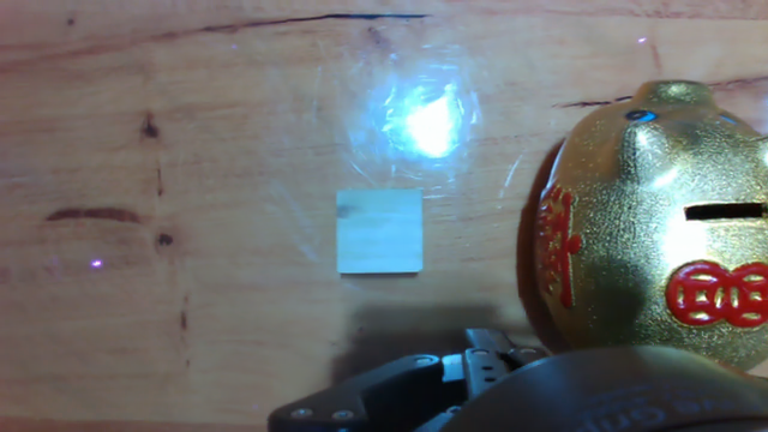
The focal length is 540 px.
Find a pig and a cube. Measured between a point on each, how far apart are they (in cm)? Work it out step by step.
Pig: at (654, 222), depth ≈ 24.5 cm
Cube: at (378, 231), depth ≈ 31.3 cm
Offset across the image ≈ 12.6 cm
Depth offset = 31.3 - 24.5 = 6.8 cm
Total distance = √(offset across the image² + depth offset²) = √(12.6² + 6.8²) = 14.3 cm
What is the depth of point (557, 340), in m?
0.359
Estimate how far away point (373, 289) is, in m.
0.361
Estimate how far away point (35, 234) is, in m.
0.362
